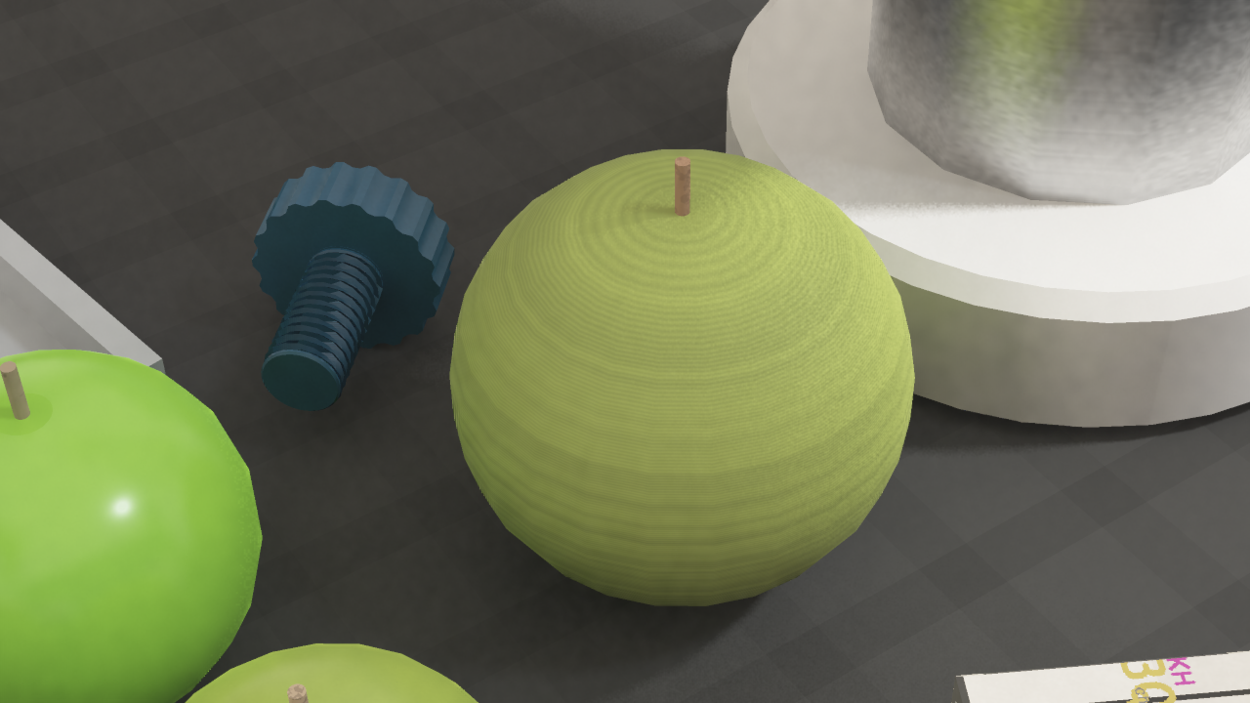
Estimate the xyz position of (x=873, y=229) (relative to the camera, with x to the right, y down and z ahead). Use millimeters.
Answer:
(47, -23, 390)

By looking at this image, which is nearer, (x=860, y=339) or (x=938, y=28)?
(x=860, y=339)

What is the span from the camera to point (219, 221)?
45.0cm

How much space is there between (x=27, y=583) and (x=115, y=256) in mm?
145

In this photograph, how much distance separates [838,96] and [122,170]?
16.3 centimetres

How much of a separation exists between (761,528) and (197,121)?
208mm

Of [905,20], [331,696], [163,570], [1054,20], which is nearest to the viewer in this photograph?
[331,696]

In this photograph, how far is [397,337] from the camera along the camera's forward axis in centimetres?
41.5

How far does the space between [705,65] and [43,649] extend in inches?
9.33

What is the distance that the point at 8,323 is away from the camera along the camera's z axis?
1.384 feet

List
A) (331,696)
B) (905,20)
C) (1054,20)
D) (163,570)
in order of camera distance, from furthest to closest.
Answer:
(905,20) → (1054,20) → (163,570) → (331,696)

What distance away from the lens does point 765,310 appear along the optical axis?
32.3cm

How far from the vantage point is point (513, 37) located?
19.69 inches

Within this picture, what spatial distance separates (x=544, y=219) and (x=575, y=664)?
79mm

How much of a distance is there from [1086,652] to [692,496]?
8.4 cm

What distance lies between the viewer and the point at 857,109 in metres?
0.42

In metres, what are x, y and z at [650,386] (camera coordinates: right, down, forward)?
(0.004, 0.005, 0.319)

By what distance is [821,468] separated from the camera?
0.33 metres

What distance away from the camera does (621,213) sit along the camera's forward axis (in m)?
0.33

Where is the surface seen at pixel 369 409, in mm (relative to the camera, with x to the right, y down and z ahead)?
(-51, 11, 406)

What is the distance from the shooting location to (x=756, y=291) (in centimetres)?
32.4

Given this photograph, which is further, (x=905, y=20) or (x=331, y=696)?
(x=905, y=20)

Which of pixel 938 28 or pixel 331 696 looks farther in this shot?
pixel 938 28
